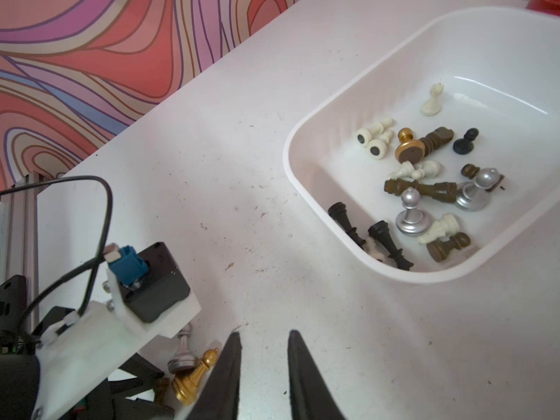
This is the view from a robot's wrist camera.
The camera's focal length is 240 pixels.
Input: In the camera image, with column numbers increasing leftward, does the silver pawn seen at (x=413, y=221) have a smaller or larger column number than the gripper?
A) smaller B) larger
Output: A
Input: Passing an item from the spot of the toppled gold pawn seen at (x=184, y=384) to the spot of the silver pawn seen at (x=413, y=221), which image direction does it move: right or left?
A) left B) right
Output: B
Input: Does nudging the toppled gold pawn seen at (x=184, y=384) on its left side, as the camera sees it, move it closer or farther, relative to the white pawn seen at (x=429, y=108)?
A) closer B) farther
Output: A
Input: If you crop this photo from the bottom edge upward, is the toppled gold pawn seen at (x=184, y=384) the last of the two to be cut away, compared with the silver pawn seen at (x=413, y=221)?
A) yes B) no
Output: B
